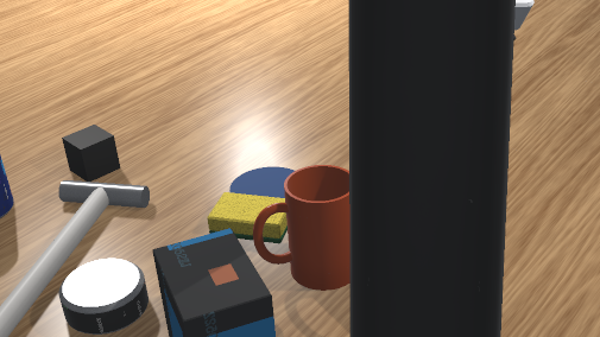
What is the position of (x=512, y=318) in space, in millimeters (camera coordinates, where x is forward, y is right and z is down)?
(748, 199, 141)

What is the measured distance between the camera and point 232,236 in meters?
0.600

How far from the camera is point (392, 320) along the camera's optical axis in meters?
0.360

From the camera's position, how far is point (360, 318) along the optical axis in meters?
0.376

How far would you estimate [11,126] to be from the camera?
116.6 cm

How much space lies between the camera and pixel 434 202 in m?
0.342

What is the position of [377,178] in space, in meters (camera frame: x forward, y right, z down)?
(0.351, 0.034, 0.005)

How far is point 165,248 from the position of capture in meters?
0.591

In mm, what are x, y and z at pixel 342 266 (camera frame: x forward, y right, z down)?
(787, 42, 98)

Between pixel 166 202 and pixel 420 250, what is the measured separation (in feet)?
2.121

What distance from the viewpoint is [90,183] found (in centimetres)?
95.5

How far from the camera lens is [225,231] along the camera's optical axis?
1.987 ft

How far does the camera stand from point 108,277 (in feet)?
2.551
